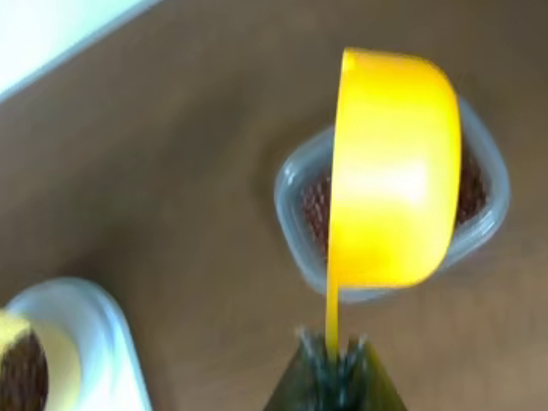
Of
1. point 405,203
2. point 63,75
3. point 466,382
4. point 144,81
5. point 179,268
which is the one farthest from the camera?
point 63,75

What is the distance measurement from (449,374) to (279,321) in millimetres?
147

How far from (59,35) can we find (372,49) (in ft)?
1.171

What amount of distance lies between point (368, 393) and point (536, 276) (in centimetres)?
34.9

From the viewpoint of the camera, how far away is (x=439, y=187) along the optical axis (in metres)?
0.108

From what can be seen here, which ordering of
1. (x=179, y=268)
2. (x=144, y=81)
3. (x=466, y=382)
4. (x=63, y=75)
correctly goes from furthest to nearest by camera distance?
(x=63, y=75)
(x=144, y=81)
(x=179, y=268)
(x=466, y=382)

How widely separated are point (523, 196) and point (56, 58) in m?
0.538

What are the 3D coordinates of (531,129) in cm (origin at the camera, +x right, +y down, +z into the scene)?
(20.9, -6.1, 38.4)

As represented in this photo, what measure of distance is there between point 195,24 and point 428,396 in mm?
432

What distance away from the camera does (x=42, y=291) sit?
509 millimetres

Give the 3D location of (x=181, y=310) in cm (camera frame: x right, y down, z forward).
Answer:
(-8.3, 9.6, 48.9)

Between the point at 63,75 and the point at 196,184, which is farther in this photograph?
the point at 63,75

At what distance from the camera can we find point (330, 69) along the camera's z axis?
1.549 ft

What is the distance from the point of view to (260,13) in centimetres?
51.9

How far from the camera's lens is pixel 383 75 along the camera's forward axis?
11.2 centimetres

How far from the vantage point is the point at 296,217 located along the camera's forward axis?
383mm

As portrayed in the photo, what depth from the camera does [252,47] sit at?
514mm

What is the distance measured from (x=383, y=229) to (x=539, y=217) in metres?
0.321

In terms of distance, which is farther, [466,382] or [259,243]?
[259,243]

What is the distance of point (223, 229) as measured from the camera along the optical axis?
0.487 meters

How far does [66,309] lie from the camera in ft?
1.617

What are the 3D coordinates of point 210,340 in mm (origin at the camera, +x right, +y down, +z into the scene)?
(-54, 120, 470)

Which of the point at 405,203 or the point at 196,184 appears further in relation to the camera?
the point at 196,184
